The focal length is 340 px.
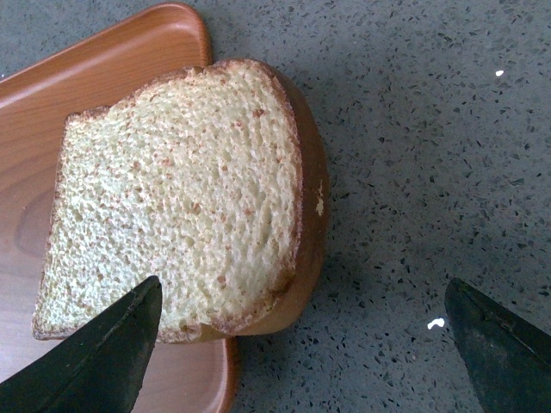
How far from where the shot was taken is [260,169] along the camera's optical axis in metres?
0.113

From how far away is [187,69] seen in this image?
14.5 cm

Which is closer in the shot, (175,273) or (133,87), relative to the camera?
(175,273)

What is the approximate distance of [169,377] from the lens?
0.496 feet

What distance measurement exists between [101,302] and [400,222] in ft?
0.415

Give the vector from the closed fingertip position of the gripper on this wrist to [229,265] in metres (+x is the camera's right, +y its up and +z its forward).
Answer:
(-0.023, 0.005, 0.012)

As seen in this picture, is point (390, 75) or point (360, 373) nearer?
point (360, 373)

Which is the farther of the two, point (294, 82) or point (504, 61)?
point (294, 82)

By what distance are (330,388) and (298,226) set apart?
0.070 metres

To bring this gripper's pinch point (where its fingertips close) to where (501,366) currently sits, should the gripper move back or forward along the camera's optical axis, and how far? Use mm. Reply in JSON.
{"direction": "back", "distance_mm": 22}

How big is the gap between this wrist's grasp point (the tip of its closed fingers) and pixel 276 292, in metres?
0.008

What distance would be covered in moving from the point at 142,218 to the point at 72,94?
0.134 meters

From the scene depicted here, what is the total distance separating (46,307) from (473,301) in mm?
174

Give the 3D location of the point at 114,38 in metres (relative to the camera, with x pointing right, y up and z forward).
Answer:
(-0.097, 0.104, 0.204)

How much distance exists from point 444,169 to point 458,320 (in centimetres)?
6.1

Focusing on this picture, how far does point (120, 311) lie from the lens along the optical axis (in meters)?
0.082

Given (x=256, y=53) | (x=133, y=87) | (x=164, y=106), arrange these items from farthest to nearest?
(x=133, y=87) > (x=256, y=53) > (x=164, y=106)

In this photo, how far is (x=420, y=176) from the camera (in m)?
0.135

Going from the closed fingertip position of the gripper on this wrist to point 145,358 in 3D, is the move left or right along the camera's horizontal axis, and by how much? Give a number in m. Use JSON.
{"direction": "left", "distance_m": 0.043}

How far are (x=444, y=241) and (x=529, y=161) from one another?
0.041m

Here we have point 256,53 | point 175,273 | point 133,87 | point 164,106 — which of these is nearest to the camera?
point 175,273

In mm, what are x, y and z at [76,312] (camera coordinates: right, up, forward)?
(-87, -45, 148)

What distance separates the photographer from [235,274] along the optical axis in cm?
11.1

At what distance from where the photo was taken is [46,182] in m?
0.207

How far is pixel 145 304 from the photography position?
89mm

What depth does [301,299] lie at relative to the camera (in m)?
0.112

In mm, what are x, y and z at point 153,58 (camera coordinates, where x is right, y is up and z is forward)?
(-71, 88, 197)
